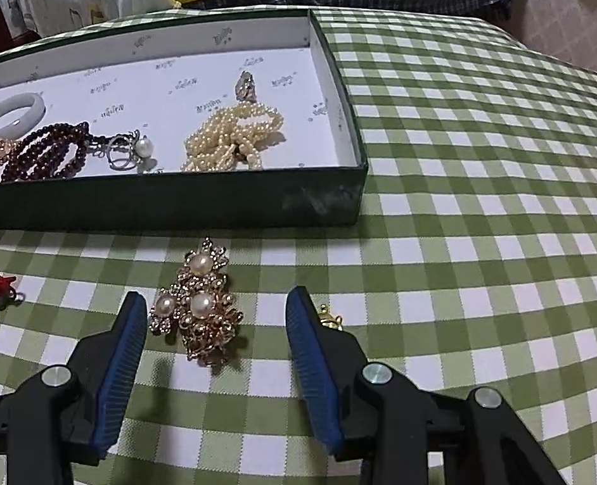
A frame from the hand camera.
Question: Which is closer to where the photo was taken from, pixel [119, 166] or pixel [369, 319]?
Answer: Pixel [369, 319] sits closer.

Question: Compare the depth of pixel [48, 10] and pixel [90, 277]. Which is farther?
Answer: My answer is pixel [48, 10].

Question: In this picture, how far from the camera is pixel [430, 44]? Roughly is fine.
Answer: 32 cm, roughly.

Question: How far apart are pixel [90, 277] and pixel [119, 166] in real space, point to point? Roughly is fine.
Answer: Straight line: 8 cm.

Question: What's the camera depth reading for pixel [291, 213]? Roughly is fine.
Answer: Around 17 cm.

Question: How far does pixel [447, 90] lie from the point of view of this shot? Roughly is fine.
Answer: Around 27 cm.

